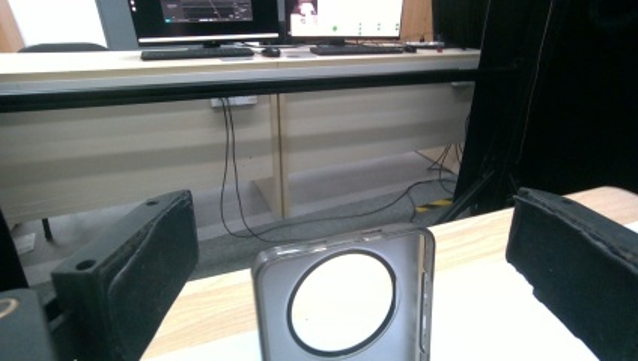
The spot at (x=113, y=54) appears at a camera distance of 4.5 feet.
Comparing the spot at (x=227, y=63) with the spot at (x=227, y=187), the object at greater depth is the spot at (x=227, y=187).
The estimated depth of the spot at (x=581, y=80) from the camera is 4.0 feet.
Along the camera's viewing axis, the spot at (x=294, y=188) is 6.2 feet out.
